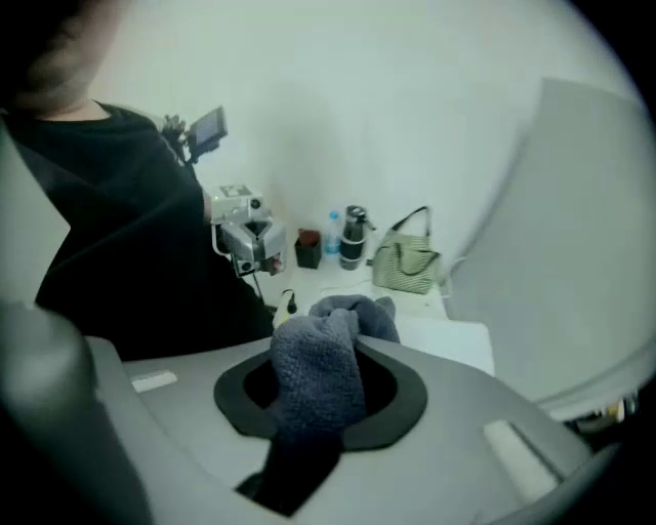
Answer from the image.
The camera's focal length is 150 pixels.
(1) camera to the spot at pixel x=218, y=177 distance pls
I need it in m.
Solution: About 0.502 m
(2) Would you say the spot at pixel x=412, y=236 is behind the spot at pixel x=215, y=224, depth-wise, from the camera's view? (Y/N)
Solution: Y
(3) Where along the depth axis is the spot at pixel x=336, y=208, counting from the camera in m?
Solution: About 0.536 m
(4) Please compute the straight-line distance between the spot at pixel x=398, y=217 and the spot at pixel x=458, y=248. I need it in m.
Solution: About 0.319 m
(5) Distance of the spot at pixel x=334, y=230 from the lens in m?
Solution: About 0.571 m
